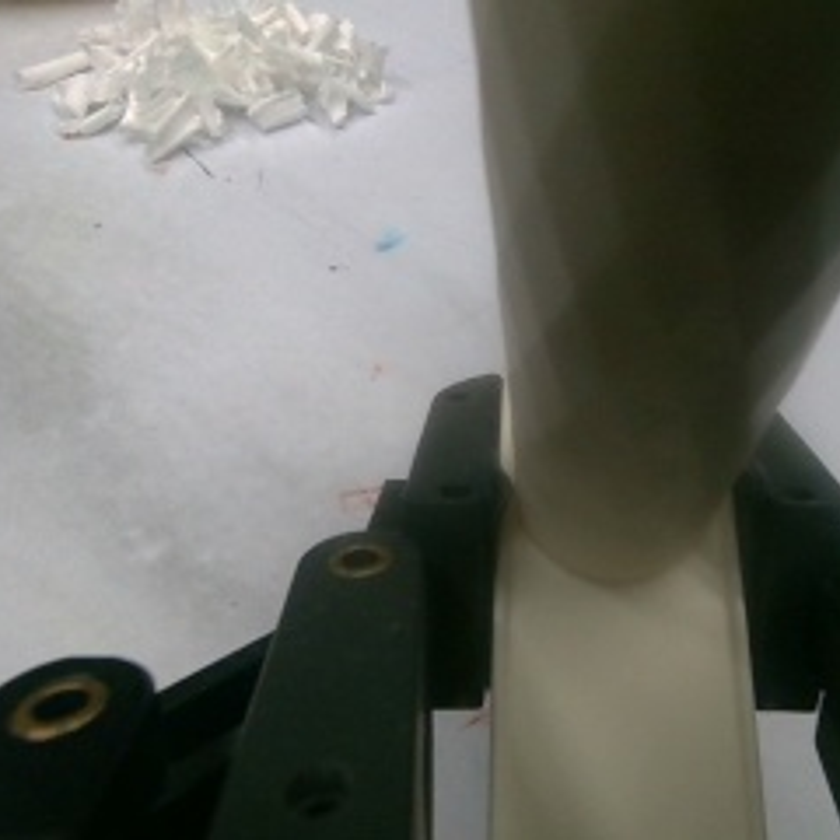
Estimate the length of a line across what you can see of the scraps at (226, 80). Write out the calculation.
Real size ≈ 14.7 cm
Edges: (22, 80), (383, 80)
Size in pixels = 383 - 22 = 361 px
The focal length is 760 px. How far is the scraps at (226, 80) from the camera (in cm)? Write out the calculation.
Distance from the camera = focal length * real size / size in pixels = 760 * 14.7 / 361 = 30.9 cm
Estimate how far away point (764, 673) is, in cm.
8.2
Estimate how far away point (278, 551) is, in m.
0.193
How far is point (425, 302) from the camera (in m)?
0.253
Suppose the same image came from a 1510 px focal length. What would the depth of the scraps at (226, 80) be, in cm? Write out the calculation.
Distance from the camera = focal length * real size / size in pixels = 1510 * 14.7 / 361 = 61.5 cm
